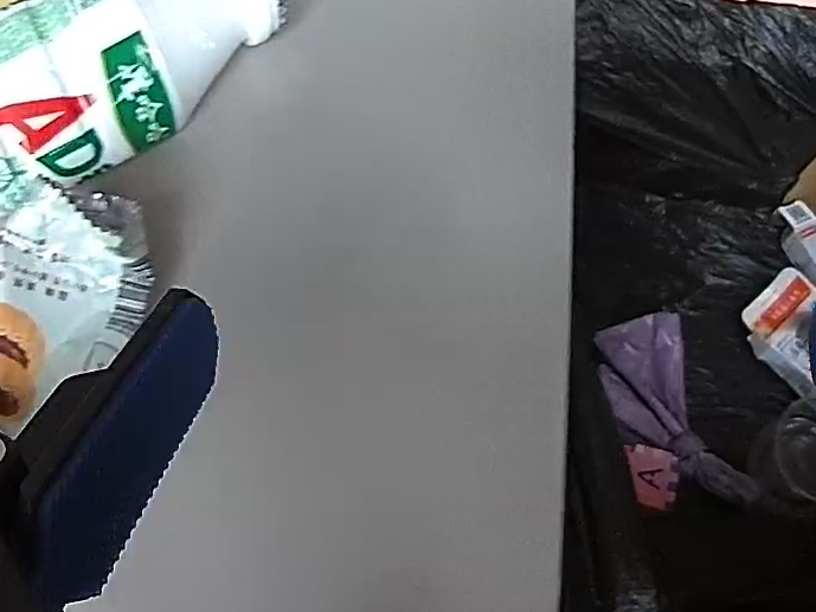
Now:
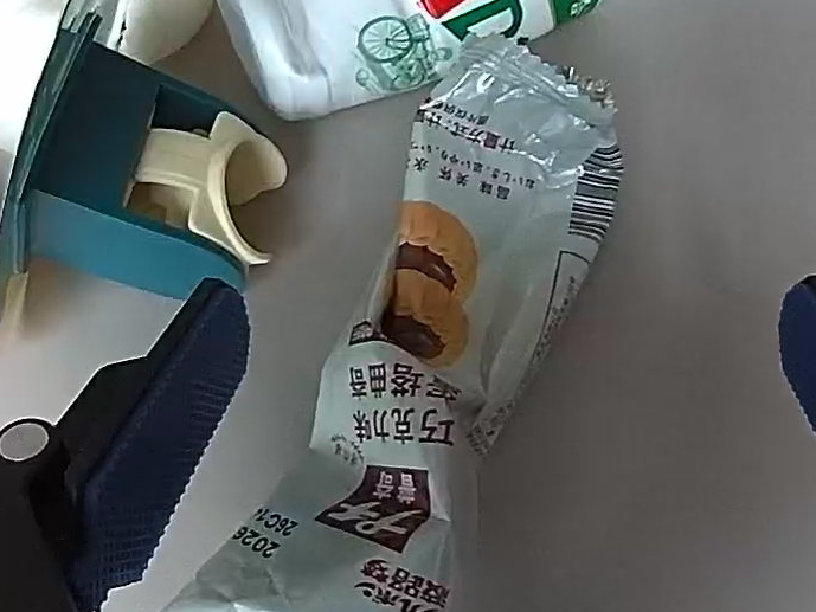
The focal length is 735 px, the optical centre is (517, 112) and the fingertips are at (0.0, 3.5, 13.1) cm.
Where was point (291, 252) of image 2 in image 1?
out of view
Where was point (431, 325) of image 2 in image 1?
[10, 391]
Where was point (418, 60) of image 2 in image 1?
[21, 188]
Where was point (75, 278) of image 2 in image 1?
out of view
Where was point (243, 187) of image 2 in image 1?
out of view
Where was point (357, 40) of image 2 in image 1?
out of view
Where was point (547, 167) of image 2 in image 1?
[95, 276]
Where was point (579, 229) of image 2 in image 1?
[115, 324]
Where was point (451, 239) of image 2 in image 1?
[24, 330]
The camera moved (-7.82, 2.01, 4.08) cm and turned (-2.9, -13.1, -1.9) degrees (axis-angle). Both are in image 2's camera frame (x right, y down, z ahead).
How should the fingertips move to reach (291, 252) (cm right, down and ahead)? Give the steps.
Match in image 1: out of view, so can't triangulate
Depth by eye ≈ 15.2 cm
Right of the camera ≈ -4.9 cm
Down from the camera ≈ 3.1 cm
Offset = (right, down, depth) - fingertips = (-4.9, 3.1, 15.2) - (0.0, 3.5, 13.1) = (-4.9, -0.4, 2.1) cm
Between the fingers? no
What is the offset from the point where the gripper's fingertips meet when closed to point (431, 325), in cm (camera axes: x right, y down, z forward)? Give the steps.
Match in image 1: (10, 391)
Lens distortion: too large to triangulate
Depth by eye ≈ 13.0 cm
Right of the camera ≈ -1.6 cm
Down from the camera ≈ 3.9 cm
Offset = (right, down, depth) - fingertips = (-1.6, 3.9, 13.0) - (0.0, 3.5, 13.1) = (-1.6, 0.4, -0.1) cm
Between the fingers? yes
